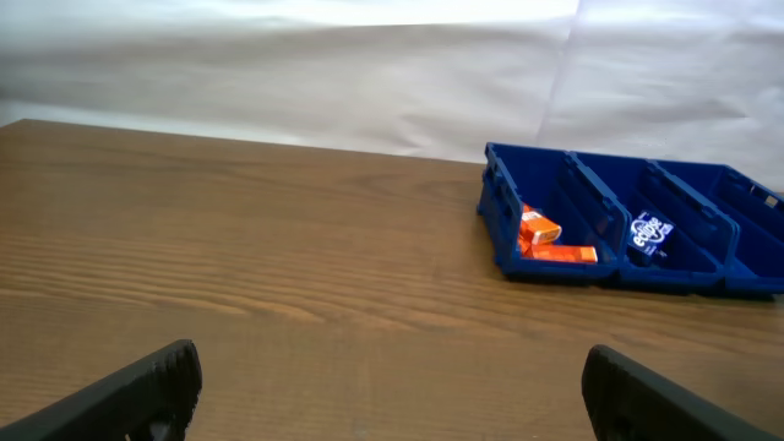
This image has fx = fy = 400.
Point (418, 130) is 4.3 cm above the work surface.
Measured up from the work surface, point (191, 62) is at 10.7 cm.
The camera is 24.5 cm above the work surface.
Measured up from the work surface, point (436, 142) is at 2.7 cm.
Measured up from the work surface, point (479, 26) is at 18.9 cm.
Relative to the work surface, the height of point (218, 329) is 0.0 cm.
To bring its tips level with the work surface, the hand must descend 16.3 cm.
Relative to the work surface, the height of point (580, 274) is 2.4 cm.
